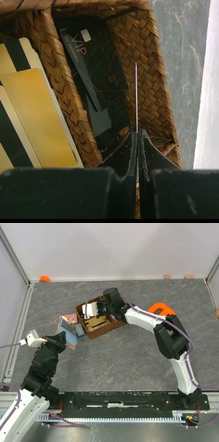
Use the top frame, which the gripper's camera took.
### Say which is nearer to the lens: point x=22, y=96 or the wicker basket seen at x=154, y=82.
Point x=22, y=96

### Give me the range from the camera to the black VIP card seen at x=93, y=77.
8.2 inches

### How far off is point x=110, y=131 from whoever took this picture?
9.0 inches

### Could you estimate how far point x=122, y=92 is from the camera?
9.3 inches

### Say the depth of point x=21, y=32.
6.1 inches

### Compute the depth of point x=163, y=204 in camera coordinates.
1.2 inches

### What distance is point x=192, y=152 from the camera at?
15.1 inches

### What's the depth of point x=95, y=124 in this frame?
8.5 inches

